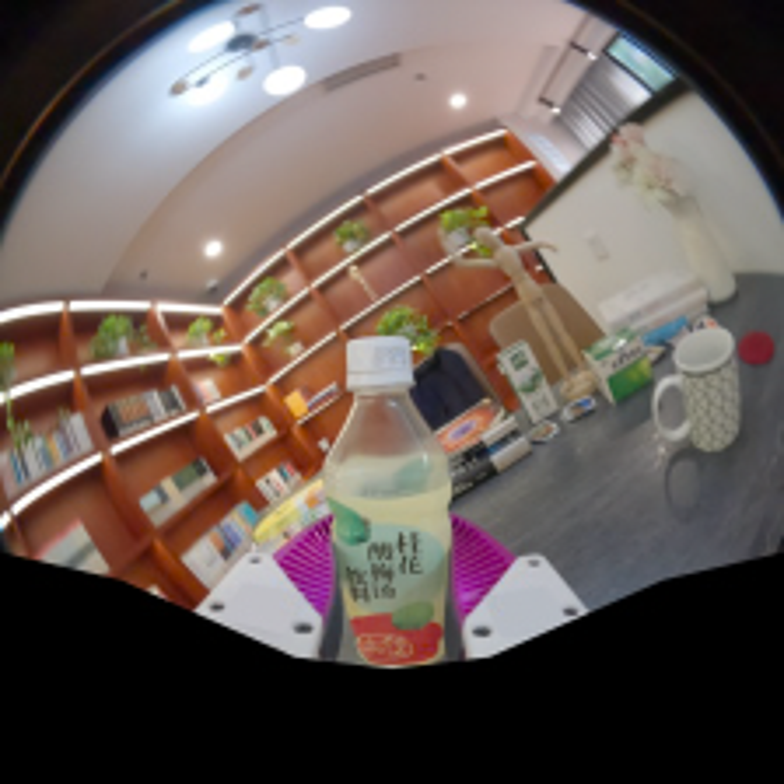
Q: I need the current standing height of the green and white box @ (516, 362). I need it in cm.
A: 12.5
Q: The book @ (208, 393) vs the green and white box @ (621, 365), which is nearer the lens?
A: green and white box
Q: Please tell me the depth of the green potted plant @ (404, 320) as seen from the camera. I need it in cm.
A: 225.0
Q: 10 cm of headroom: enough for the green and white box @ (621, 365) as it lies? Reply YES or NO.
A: YES.
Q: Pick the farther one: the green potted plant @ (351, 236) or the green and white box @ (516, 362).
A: green potted plant
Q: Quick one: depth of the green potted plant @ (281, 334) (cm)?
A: 243.8
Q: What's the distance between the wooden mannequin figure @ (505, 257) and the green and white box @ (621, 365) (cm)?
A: 24.0
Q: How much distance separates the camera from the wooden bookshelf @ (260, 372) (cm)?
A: 251.9
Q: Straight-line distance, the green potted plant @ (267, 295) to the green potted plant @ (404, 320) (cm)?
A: 117.3
